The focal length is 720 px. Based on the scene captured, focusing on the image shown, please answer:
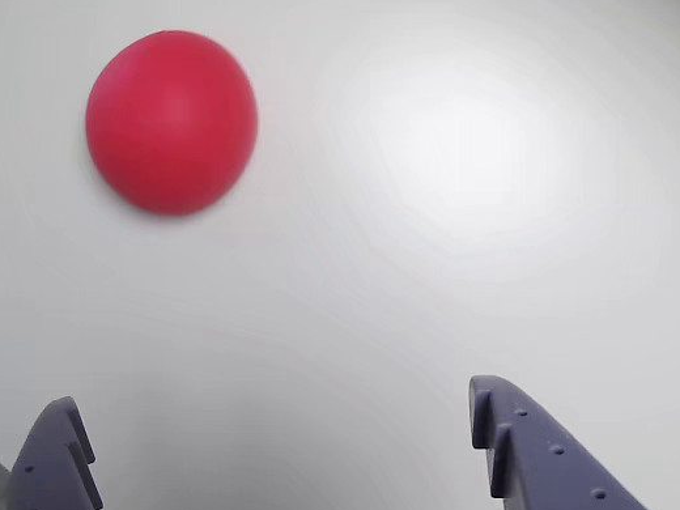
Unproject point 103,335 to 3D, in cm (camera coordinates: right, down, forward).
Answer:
(-9.0, 3.0, 25.4)

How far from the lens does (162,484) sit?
25.4cm

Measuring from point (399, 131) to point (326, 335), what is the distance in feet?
0.245

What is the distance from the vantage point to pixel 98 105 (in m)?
0.203

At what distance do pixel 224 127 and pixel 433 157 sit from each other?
0.077 metres

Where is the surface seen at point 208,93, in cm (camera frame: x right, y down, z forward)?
(-3.9, -4.6, 19.9)

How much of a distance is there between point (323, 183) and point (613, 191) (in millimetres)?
102

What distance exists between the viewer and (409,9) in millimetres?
245

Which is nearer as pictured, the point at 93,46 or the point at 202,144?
the point at 202,144

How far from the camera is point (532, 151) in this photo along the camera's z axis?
241 millimetres

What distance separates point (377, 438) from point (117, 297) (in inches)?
4.26

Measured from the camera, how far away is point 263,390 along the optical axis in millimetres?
250

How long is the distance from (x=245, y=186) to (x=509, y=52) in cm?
10.4

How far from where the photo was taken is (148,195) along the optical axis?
211 mm

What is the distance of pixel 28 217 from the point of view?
0.846ft

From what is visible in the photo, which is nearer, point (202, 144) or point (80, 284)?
point (202, 144)

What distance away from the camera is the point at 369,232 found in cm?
24.6

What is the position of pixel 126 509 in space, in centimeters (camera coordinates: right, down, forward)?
(-8.8, 10.0, 25.6)

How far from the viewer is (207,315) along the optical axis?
0.251 meters

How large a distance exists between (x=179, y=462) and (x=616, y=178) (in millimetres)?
191
